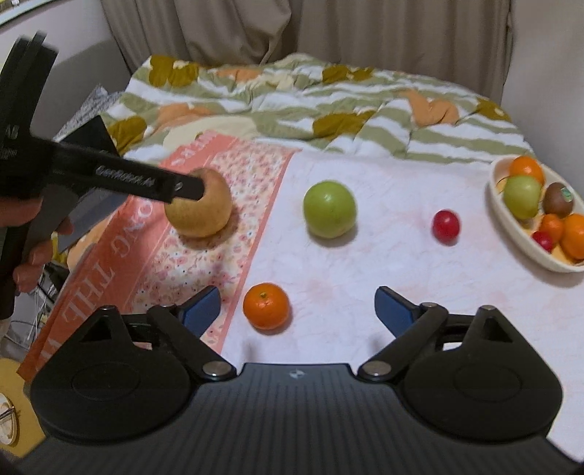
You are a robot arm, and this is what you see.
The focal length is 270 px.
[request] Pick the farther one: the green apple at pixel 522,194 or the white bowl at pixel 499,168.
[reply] the white bowl
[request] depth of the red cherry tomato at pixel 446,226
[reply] approximately 244 mm
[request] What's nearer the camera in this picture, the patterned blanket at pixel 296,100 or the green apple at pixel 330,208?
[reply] the green apple
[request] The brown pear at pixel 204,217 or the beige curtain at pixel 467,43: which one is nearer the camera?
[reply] the brown pear
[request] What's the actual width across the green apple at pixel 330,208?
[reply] approximately 49 mm
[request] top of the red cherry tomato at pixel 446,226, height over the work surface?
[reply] approximately 25 mm
